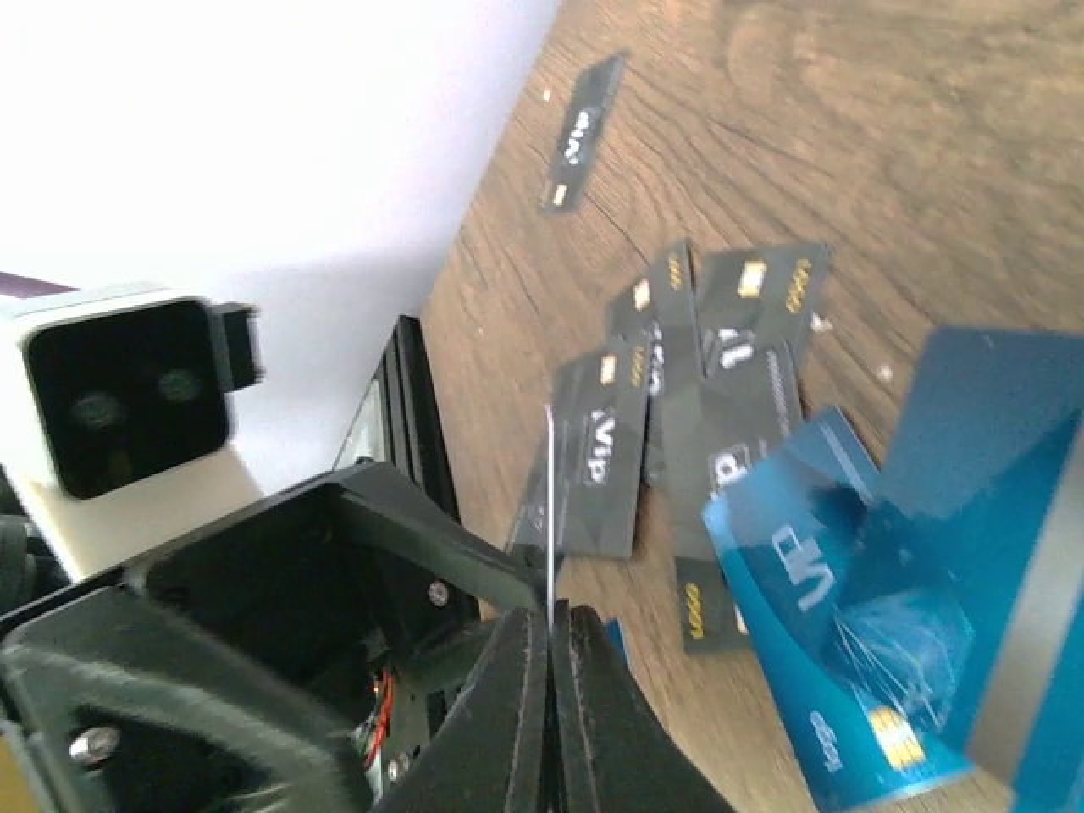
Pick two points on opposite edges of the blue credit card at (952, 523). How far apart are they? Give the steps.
Actual size ≈ 8.9 cm
Endpoints: (952, 329), (952, 746)
Size in pixels = 746 - 329 = 417 px
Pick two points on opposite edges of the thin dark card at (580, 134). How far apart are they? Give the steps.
Actual size ≈ 8.6 cm
Endpoints: (556, 212), (605, 60)
Size in pixels = sqrt((605 - 556)^2 + (212 - 60)^2) = 160 px
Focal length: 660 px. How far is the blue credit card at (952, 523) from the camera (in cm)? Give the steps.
Depth = focal length * actual size / size in pixels = 660 * 8.9 / 417 = 14.1 cm
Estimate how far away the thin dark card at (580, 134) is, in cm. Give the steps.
Depth = focal length * actual size / size in pixels = 660 * 8.6 / 160 = 35.5 cm
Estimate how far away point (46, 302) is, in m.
0.151
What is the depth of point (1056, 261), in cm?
13.7
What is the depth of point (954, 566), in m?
0.138
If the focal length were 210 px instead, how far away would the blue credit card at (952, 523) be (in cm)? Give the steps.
Depth = focal length * actual size / size in pixels = 210 * 8.9 / 417 = 4.5 cm
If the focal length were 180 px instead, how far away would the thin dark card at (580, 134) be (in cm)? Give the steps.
Depth = focal length * actual size / size in pixels = 180 * 8.6 / 160 = 9.7 cm
